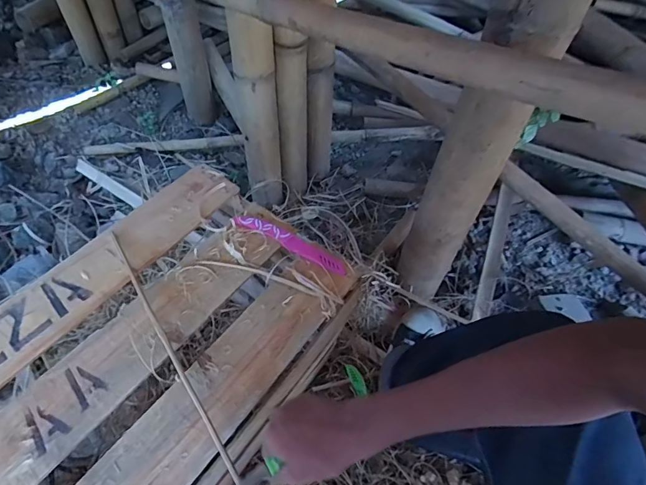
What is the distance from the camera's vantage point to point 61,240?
1.038 metres

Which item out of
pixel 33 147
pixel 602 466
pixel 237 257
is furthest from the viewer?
pixel 33 147

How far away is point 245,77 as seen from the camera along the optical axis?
822mm

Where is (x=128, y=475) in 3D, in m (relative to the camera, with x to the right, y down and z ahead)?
(-0.211, 0.252, 0.438)

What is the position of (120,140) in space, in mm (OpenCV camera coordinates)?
(-651, -327, 1300)

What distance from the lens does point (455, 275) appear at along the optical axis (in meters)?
1.053

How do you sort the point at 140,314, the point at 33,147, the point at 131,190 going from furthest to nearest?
the point at 33,147 → the point at 131,190 → the point at 140,314

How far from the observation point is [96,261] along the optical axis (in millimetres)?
575

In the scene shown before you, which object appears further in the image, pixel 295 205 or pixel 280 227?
pixel 295 205

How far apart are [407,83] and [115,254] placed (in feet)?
2.158

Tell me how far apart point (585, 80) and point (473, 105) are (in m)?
0.229

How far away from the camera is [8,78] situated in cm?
137.1

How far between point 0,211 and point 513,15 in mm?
1249

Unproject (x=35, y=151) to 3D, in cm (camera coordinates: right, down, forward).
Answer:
(-88.1, -28.0, 122.1)

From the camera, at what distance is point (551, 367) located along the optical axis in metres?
0.375

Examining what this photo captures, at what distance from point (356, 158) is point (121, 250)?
872 millimetres

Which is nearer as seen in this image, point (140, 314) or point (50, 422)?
point (50, 422)

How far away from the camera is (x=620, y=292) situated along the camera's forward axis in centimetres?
108.1

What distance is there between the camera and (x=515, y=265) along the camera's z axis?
109.7 cm

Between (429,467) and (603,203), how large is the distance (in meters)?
0.834

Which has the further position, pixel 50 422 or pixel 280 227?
pixel 280 227

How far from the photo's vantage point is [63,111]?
130.9cm

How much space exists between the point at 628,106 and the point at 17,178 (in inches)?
54.84
